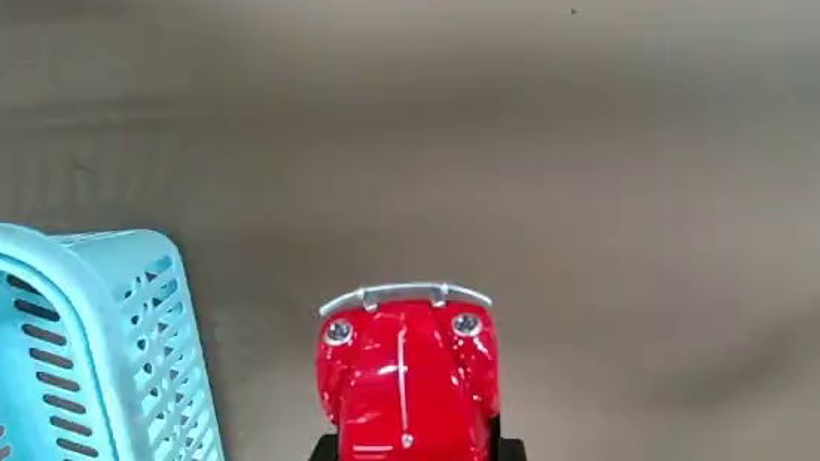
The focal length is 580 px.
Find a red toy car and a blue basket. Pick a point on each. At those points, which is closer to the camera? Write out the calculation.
Red toy car: at (408, 356), depth ≈ 13.9 cm
Blue basket: at (113, 382), depth ≈ 30.7 cm
Comparison: 13.9 < 30.7
Closer to the camera: red toy car
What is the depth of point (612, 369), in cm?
50.8
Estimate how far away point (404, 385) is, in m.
0.136
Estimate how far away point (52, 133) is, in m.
0.439
